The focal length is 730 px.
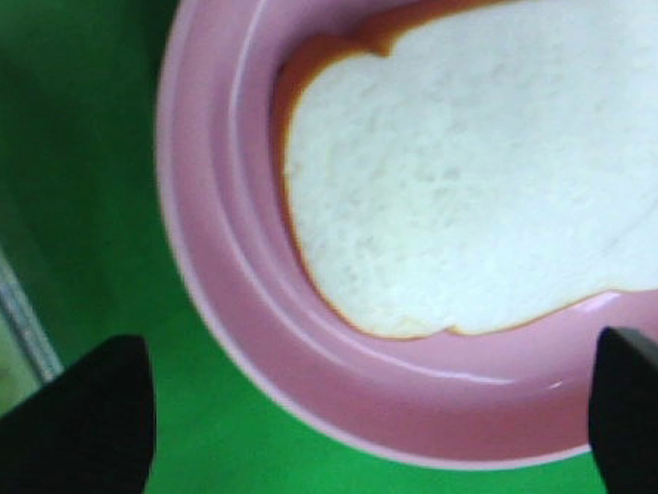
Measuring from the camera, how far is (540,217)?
0.208 m

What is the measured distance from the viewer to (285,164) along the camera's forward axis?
190mm

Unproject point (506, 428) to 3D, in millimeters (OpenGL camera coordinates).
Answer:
(58, -59, -241)

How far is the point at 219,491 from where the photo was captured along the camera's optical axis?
0.843 feet

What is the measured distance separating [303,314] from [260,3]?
9.1 cm

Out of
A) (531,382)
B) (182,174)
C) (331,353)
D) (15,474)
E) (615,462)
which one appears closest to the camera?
(15,474)

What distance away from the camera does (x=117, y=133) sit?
0.199 meters

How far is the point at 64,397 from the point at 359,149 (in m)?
0.111

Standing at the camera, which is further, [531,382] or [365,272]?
[531,382]

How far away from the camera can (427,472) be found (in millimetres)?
271

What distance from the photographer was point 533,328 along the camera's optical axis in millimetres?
245

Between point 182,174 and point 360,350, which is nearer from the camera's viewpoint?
point 182,174

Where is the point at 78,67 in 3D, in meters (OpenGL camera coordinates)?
(-0.064, 0.047, -0.190)

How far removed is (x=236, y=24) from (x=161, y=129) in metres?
0.032

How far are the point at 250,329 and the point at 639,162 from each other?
122mm

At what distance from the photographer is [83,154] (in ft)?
0.656

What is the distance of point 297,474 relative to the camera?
26.0 cm

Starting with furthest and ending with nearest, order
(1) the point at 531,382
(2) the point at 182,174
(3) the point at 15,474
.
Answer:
1. (1) the point at 531,382
2. (2) the point at 182,174
3. (3) the point at 15,474

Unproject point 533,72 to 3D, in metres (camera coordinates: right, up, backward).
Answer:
(0.054, 0.046, -0.188)

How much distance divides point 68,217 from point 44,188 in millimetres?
10

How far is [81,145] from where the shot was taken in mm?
199

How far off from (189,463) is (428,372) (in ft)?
0.276

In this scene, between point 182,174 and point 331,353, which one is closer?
point 182,174
